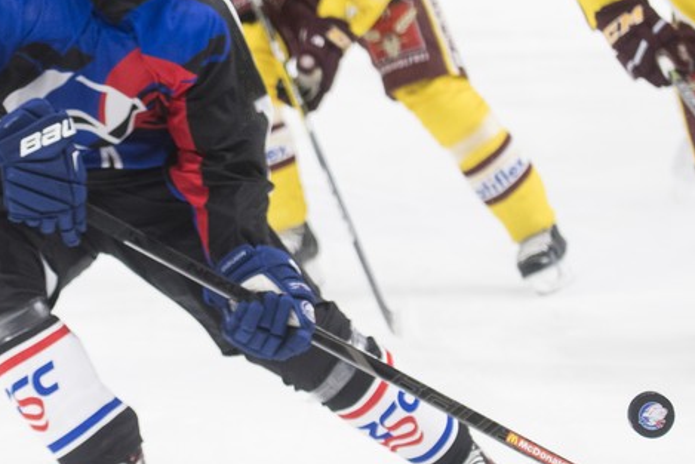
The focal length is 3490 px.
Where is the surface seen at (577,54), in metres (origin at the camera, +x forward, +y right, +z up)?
(12.78, 0.84, 0.65)

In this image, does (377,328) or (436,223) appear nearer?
(377,328)

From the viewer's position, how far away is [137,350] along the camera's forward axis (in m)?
7.17

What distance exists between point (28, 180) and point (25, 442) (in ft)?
5.09

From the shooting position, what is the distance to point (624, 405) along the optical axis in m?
6.52

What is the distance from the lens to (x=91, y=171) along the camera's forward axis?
210 inches

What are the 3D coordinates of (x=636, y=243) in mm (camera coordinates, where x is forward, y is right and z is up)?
(8717, 723, -30)

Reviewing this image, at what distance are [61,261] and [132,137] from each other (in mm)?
243

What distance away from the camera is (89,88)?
5141 mm

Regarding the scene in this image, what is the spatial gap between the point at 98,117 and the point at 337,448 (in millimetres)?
1073

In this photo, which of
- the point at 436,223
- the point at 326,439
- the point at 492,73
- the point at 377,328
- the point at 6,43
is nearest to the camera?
the point at 6,43

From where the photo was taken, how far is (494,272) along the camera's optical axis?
27.6ft

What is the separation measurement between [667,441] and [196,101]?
4.51ft

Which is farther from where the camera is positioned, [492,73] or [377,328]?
[492,73]

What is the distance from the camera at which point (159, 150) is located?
5.38 meters

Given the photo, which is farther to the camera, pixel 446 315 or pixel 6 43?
pixel 446 315

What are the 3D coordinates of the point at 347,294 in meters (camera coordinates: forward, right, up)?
(8.11, 0.00, -0.14)

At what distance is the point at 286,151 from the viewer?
7955 mm

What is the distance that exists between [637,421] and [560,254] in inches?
136

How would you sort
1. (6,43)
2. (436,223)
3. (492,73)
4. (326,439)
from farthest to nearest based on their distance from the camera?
(492,73) > (436,223) > (326,439) > (6,43)

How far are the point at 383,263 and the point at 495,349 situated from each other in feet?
4.38

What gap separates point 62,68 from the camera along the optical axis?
5.11m

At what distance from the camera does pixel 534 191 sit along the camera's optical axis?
26.7ft
